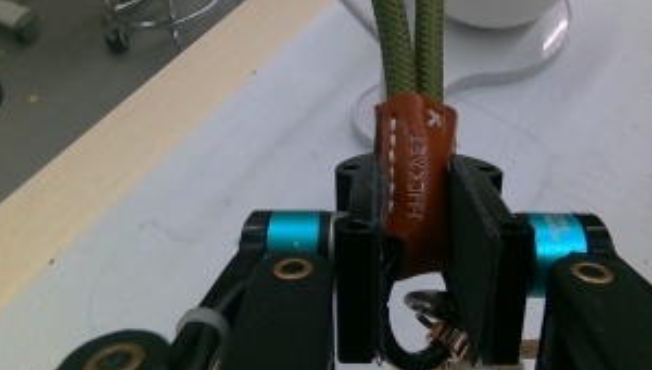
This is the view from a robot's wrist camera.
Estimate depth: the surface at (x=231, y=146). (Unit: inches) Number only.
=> 14.2
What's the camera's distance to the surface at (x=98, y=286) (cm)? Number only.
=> 31.7
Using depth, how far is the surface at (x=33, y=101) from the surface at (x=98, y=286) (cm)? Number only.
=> 112.8
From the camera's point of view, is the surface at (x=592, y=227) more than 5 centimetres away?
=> yes
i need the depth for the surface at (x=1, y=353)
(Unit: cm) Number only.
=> 30.2
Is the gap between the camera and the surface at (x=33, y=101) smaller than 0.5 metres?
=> no
